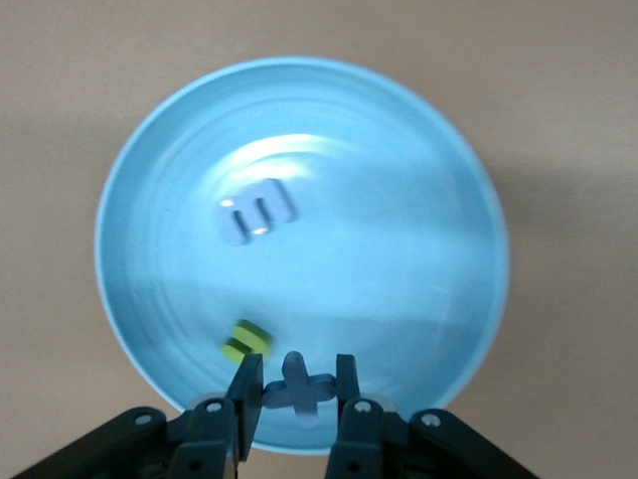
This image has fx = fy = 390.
- Estimate the distance between the camera and the blue cross-shaped letter at (296, 391). Answer in cm. Reply in plain English.
- About 14.0cm from the camera.
- Estimate the distance between the camera and the plate at (400, 251). Answer in cm. Reply in plain English.
- About 20.2cm from the camera.
- Estimate the distance between the camera and the green letter at (246, 341). Answer in cm. Reply in plain English.
- About 21.5cm from the camera.
